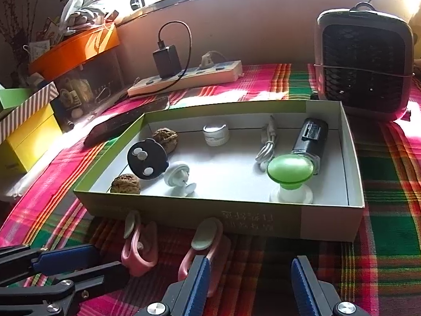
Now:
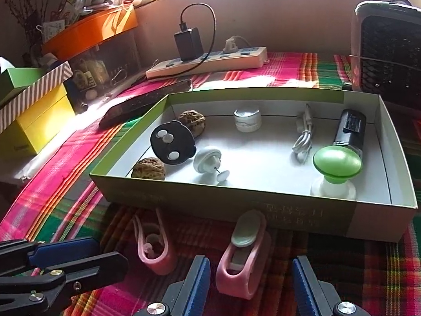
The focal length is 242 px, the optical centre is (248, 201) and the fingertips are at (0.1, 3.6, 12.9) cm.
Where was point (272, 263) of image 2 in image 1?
[231, 265]
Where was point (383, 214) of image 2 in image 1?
[333, 216]
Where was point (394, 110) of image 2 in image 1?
[359, 115]
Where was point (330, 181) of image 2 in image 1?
[285, 188]
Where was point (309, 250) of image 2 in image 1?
[266, 252]
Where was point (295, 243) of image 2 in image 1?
[253, 246]
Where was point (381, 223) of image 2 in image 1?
[331, 224]
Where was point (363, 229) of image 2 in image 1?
[315, 230]
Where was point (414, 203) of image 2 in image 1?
[363, 202]
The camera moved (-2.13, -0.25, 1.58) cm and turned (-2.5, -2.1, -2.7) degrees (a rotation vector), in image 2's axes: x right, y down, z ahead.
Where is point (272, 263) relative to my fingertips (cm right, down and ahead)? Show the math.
In image 1: (231, 265)
Lens distortion: small
With the camera's turn undone = (231, 265) rotated by (2.5, 2.1, 2.7) degrees = (237, 253)
Shift in x = 237 - 272 = -35 px
Pixels from centre = 237 - 248 = -11 px
Depth = (focal length * move right - pixels from centre * move ahead) / shift = (242 * (-2.13) - (-11) * 1.58) / (-35) = (-515.46 - (-17.38)) / (-35) = -498.08 / (-35) = 14.2 cm
Right of the camera: about 1.5 cm
Down from the camera: about 3.8 cm
From the fingertips = (right, down, depth) - fingertips = (1.5, 3.8, 14.2) - (0.1, 3.6, 12.9) = (1.4, 0.2, 1.3) cm
Between the fingers? maybe
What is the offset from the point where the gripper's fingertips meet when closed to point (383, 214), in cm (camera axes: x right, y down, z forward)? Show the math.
In image 1: (333, 216)
Lens distortion: too large to triangulate
Depth by eye: about 11.7 cm
Right of the camera: about 7.3 cm
Down from the camera: about 0.7 cm
From the fingertips = (right, down, depth) - fingertips = (7.3, 0.7, 11.7) - (0.1, 3.6, 12.9) = (7.2, -2.9, -1.2) cm
Between the fingers? no
